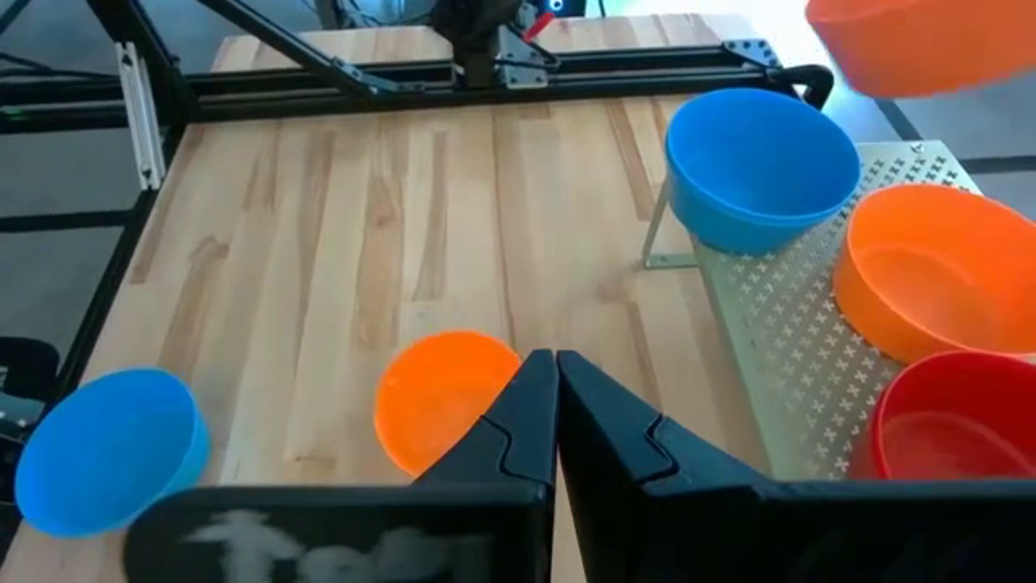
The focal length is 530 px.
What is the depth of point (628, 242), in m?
0.54
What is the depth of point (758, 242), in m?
0.33
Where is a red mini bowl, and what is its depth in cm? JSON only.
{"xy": [951, 426], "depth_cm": 27.6}
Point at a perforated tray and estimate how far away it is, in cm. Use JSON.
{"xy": [818, 373], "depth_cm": 30.5}
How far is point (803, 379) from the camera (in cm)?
30.2
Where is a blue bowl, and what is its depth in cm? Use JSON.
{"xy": [761, 156], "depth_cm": 37.7}
